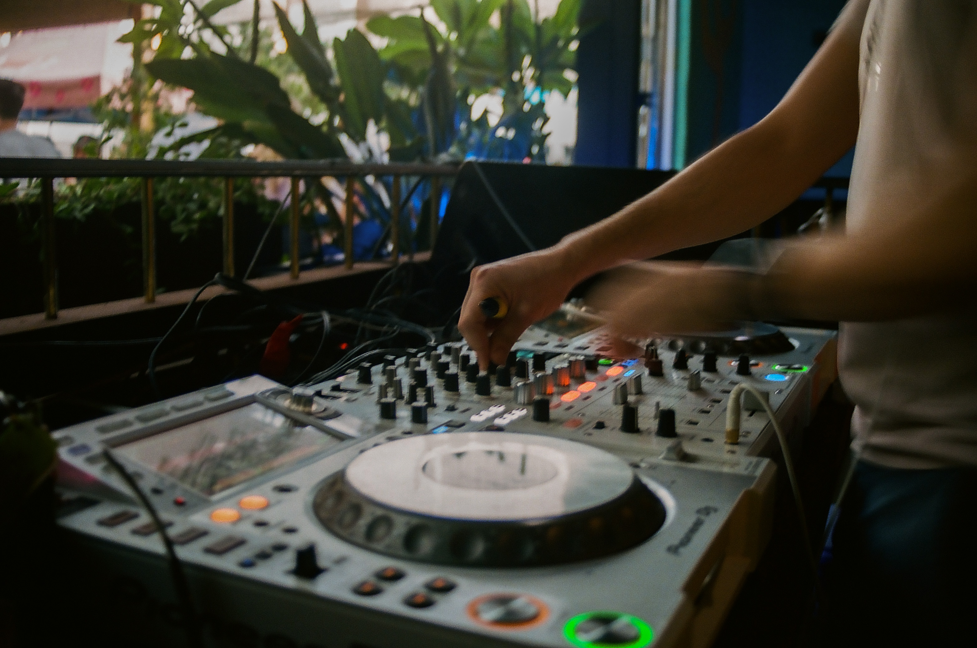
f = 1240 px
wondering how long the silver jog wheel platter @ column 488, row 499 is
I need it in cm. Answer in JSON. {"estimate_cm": 20.4}
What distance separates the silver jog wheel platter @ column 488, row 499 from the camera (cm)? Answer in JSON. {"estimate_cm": 71.8}
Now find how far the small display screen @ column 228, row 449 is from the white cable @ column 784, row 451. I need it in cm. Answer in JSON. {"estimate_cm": 39.0}
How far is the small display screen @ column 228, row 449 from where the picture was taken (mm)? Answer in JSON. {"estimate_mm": 838}
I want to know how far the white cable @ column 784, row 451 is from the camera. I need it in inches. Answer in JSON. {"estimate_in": 34.6}
